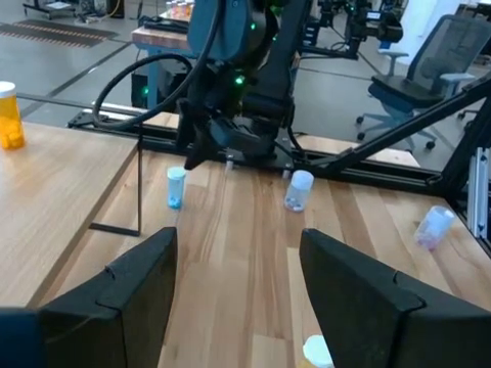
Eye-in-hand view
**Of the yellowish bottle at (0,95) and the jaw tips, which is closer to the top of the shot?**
The yellowish bottle at (0,95).

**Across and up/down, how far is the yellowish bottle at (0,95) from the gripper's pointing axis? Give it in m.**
Left: 0.207 m and up: 0.031 m.

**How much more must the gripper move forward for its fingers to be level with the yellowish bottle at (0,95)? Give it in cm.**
21.3 cm.

